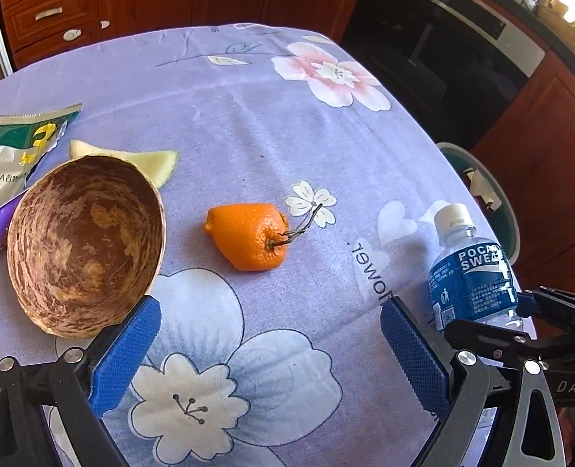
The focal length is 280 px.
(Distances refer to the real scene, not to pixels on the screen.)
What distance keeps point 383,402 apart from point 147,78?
1.151ft

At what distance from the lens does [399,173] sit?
0.804 feet

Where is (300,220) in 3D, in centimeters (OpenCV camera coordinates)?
(0.9, -0.9, 18.9)

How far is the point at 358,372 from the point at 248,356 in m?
0.07

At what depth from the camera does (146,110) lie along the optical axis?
0.673 feet

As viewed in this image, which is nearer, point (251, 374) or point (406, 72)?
point (251, 374)

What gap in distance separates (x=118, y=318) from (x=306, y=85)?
28.7 cm

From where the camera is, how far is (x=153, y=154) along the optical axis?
0.563ft

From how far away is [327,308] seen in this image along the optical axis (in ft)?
0.54

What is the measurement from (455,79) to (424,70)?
0.340ft

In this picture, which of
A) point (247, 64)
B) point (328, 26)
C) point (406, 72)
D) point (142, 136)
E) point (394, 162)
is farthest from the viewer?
point (328, 26)

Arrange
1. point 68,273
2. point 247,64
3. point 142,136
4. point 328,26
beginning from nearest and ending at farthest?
point 68,273
point 142,136
point 247,64
point 328,26

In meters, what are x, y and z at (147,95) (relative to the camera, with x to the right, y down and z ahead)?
(-0.133, -0.133, 0.215)

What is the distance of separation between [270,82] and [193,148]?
13.1cm

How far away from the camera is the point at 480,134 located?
54.8 cm

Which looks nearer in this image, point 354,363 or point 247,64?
point 354,363

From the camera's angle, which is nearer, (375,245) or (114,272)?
(114,272)

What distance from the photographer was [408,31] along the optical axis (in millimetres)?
582

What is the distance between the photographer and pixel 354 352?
155mm

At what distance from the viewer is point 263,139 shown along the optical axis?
0.718ft

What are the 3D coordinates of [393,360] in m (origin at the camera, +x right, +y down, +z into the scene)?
(0.071, 0.084, 0.158)

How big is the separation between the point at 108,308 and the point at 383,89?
0.39 meters

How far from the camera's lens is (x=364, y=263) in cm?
18.7
